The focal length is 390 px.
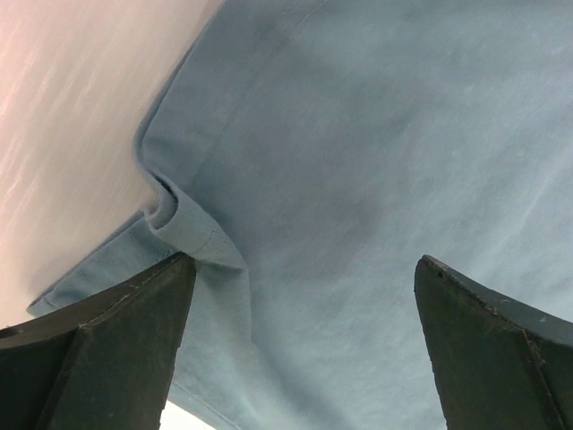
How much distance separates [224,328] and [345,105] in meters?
0.11

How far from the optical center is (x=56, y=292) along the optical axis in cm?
14.5

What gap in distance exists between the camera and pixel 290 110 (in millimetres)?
148

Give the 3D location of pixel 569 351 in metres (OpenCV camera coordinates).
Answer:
(0.046, 0.022, 0.060)

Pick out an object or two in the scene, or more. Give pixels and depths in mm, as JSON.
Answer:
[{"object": "hem", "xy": [183, 219], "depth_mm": 144}]

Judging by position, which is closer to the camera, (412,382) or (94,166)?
(94,166)

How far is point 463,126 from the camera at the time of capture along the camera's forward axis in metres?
0.17

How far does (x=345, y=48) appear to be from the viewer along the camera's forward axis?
0.15 m

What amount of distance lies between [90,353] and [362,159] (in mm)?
120

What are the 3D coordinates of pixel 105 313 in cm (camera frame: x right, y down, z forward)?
(-4.2, 2.3, 9.1)

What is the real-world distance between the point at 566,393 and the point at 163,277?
0.10m

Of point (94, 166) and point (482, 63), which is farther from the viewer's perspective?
point (482, 63)

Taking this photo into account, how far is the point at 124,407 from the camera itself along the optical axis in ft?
0.31

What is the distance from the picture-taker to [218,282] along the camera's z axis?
0.16m

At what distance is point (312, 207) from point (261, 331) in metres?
0.06

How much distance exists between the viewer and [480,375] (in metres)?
0.09

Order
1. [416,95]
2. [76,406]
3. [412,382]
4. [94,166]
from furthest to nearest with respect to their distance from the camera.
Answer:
1. [412,382]
2. [416,95]
3. [94,166]
4. [76,406]

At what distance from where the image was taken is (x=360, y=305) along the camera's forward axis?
18.2 centimetres
